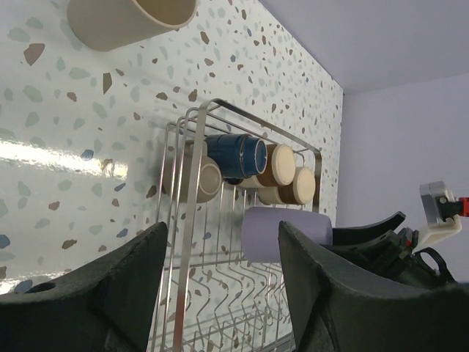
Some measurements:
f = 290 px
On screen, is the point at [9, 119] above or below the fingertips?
Above
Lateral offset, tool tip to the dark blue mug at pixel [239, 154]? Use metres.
0.011 right
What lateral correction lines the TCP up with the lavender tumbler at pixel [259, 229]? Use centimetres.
3.5 right
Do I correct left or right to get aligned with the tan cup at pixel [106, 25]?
left
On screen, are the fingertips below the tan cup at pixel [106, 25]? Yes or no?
Yes
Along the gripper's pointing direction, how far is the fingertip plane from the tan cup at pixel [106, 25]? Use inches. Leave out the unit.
8.2
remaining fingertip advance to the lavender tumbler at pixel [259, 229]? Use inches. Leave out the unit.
4.6
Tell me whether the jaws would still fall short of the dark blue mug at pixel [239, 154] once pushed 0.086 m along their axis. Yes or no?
Yes
